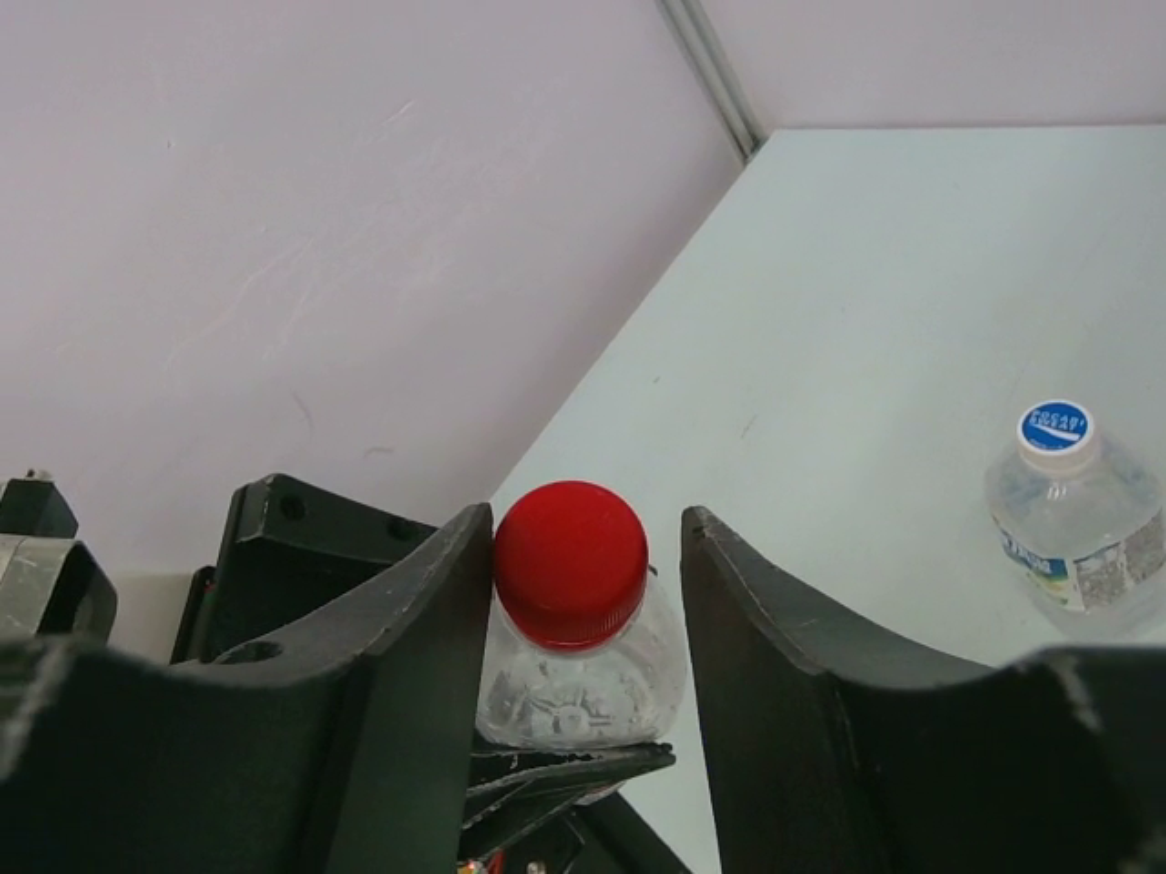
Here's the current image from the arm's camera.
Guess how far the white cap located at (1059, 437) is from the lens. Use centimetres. 30.0 centimeters.
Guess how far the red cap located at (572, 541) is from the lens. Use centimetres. 13.7 centimeters.
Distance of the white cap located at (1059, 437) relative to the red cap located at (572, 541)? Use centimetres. Close to 26.1 centimeters.
